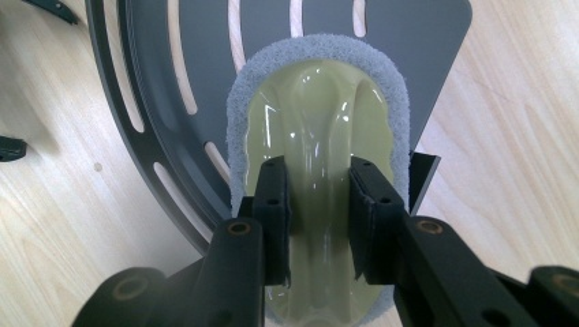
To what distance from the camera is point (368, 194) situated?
0.080m

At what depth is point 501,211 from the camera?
0.660 ft

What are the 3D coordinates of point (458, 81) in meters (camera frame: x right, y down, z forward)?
(0.109, -0.053, 0.191)

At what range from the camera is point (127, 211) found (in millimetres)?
213

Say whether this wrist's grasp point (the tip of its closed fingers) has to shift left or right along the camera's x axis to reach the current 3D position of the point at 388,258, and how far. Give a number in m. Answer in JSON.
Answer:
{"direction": "right", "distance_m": 0.017}

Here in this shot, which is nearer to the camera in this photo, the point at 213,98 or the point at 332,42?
the point at 332,42

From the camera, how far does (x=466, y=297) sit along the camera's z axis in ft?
0.164

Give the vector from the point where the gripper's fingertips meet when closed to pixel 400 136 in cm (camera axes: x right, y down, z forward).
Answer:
(3.5, -1.7, 0.3)

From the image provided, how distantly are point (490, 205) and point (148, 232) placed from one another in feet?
0.790

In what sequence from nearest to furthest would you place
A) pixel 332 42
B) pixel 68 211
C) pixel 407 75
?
pixel 332 42 < pixel 407 75 < pixel 68 211

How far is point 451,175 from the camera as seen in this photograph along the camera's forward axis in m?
0.199

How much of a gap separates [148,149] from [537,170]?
0.830ft

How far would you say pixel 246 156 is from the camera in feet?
0.377

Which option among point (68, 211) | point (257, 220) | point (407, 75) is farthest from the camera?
point (68, 211)

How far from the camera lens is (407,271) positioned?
0.231 ft

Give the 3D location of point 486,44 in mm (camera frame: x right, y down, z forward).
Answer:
(126, -76, 187)

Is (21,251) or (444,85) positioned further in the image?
(21,251)

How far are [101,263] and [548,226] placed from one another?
0.318 m

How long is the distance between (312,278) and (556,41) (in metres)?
0.217

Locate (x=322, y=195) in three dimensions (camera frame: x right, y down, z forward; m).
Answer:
(0.010, 0.010, 0.091)

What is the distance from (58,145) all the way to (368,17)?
23.0cm

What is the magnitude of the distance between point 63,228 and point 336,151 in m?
0.225

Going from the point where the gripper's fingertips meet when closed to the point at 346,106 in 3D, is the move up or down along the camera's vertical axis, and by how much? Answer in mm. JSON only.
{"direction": "up", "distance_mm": 24}

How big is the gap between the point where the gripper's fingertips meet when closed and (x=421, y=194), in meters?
0.082

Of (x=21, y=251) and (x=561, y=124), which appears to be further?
(x=21, y=251)

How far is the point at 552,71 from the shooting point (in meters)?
0.188

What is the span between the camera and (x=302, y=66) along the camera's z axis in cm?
9.6
